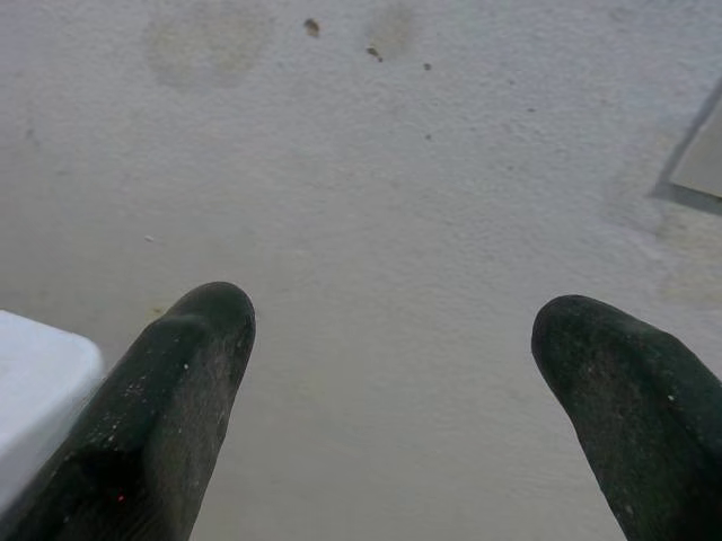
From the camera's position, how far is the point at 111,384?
63mm

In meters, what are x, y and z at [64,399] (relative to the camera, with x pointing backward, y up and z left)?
(-0.153, -0.045, 0.103)

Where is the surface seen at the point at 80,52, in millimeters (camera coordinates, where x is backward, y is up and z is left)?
(-265, 127, 169)

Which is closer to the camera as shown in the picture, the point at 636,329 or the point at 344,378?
the point at 636,329

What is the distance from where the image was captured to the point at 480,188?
0.23 metres

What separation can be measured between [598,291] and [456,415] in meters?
0.12

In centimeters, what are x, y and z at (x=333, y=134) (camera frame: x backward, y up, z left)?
(-24.2, 7.1, 1.9)

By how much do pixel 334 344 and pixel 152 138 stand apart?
0.17m

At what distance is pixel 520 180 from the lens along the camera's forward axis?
0.23 metres

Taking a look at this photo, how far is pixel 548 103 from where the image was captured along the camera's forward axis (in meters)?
0.21

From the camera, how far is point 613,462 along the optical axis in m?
0.08

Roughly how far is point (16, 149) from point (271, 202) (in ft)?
0.66

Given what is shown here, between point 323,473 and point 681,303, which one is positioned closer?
point 681,303

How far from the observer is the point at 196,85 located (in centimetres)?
25.2

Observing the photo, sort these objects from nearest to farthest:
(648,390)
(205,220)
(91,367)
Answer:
(648,390)
(91,367)
(205,220)

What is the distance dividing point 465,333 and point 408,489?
152 millimetres

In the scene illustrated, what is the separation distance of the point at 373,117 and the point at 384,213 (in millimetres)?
51

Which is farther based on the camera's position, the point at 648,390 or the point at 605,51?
the point at 605,51

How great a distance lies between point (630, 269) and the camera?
8.96 inches

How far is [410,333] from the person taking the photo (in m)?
0.28

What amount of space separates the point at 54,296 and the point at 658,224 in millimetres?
426

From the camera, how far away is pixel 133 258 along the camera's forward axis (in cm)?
32.7

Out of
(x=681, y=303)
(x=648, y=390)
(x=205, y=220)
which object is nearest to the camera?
(x=648, y=390)
